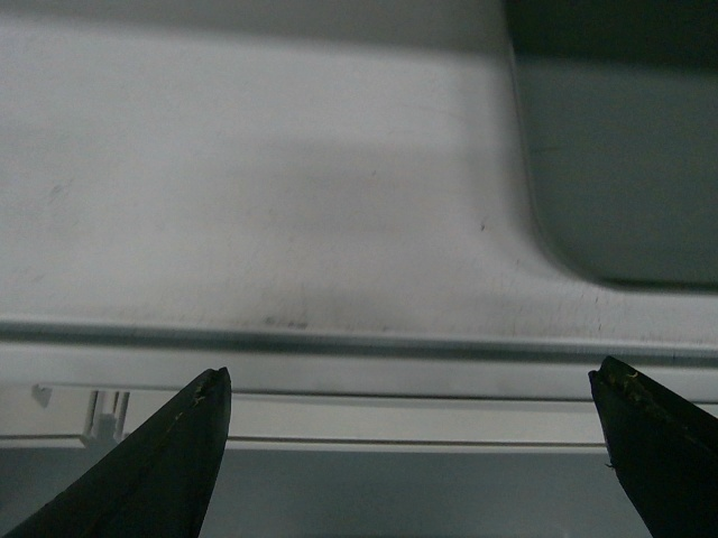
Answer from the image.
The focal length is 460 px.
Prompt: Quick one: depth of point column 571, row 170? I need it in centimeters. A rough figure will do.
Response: 17

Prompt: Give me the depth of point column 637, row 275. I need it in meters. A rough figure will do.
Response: 0.16

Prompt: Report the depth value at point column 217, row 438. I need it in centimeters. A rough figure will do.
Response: 10

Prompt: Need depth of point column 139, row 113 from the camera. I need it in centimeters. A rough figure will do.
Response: 17

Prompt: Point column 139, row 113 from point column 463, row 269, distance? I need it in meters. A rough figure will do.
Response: 0.13

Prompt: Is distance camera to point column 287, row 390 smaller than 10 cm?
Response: No

